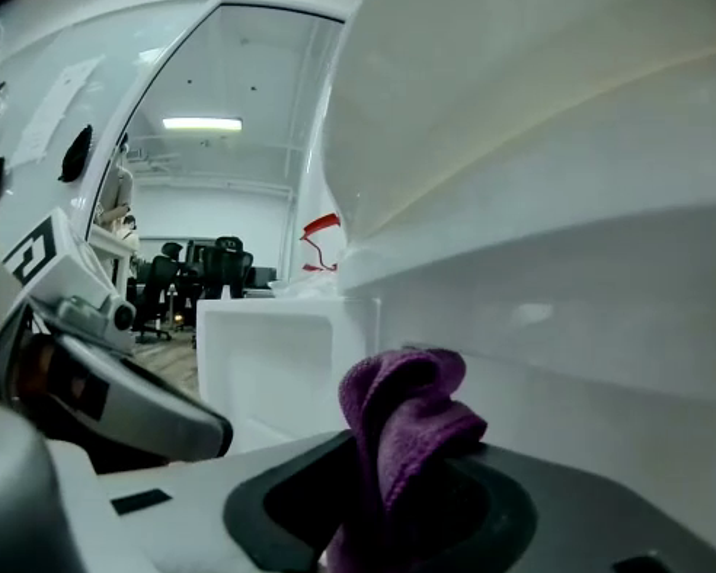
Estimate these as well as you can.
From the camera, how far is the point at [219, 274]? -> 2.092m
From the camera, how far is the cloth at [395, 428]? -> 0.072m
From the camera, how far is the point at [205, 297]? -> 2.069m
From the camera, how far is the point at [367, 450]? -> 0.079m
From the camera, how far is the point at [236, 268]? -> 2.171m
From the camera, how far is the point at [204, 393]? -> 0.294m
